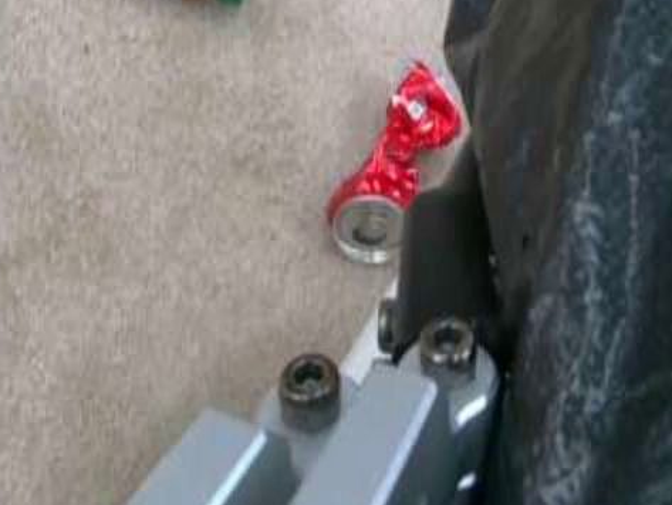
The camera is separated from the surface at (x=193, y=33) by 50 cm.
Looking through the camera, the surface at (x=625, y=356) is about 9 cm away.
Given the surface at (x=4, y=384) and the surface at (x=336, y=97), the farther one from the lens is the surface at (x=336, y=97).
